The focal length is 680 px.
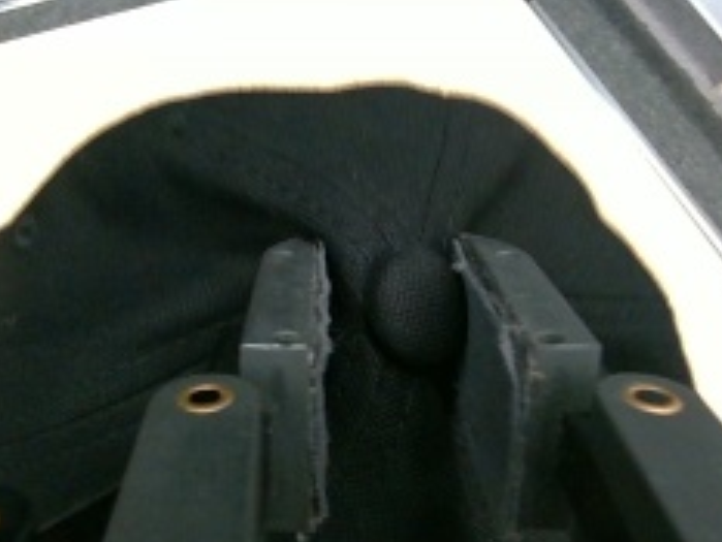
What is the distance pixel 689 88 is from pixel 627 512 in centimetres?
157.3

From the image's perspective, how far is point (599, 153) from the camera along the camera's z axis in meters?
0.493

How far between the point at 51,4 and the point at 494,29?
1.003 m

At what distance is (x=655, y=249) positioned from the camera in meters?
0.469

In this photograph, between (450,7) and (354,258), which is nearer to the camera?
(354,258)

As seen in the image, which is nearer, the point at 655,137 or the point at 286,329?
the point at 286,329

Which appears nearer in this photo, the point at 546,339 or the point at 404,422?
the point at 546,339

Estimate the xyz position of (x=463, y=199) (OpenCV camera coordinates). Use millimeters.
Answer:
(18, -12, 118)

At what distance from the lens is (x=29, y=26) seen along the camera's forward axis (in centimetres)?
117.0

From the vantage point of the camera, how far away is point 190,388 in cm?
7.2

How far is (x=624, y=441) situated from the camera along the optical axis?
6.5 cm

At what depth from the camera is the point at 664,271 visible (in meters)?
0.463

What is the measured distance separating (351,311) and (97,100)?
38.6cm

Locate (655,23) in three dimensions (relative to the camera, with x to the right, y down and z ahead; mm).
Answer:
(641, -542, 1472)

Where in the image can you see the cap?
[144,215]

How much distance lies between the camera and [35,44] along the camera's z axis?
0.434 meters

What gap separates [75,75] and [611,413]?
1.457 ft

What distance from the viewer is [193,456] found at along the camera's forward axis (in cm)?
6.2
